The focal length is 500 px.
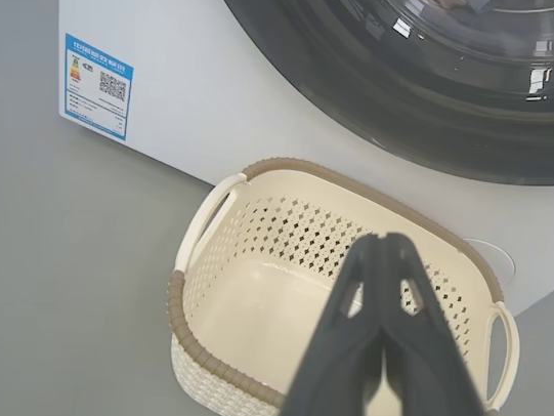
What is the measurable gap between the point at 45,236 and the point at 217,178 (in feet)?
0.527

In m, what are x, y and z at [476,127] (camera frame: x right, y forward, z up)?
(0.150, 0.353, 0.059)

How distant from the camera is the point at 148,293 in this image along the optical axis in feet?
1.659

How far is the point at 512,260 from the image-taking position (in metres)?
0.503

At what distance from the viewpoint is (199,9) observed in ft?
1.338

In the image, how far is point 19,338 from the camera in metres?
0.456

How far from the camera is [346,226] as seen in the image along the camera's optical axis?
1.671 ft

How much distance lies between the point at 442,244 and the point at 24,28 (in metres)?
0.541

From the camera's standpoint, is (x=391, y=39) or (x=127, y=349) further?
(x=127, y=349)

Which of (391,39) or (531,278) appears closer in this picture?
(391,39)

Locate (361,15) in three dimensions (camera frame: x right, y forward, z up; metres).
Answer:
(0.059, 0.342, 0.137)

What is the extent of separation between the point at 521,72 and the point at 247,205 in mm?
271

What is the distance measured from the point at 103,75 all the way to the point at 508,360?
443 mm

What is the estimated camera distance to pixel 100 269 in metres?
0.505

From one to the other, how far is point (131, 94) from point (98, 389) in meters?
0.257

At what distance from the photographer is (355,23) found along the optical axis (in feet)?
1.127

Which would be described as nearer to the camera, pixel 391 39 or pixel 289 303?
pixel 391 39

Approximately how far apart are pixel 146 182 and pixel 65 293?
139 millimetres

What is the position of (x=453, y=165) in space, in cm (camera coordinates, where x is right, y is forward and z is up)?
(14.1, 38.2, 3.2)

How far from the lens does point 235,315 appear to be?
0.518 m

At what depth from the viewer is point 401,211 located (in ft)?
1.572
